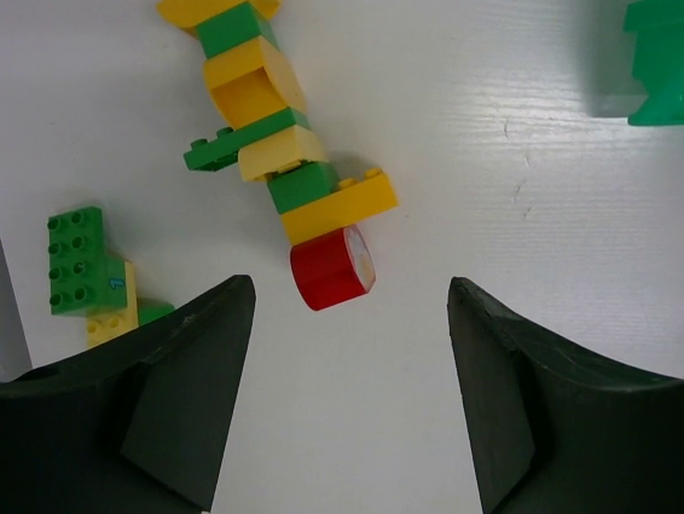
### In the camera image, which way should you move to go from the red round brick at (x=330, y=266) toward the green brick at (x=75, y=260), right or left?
left

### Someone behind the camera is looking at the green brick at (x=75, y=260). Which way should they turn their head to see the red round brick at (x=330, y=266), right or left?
right

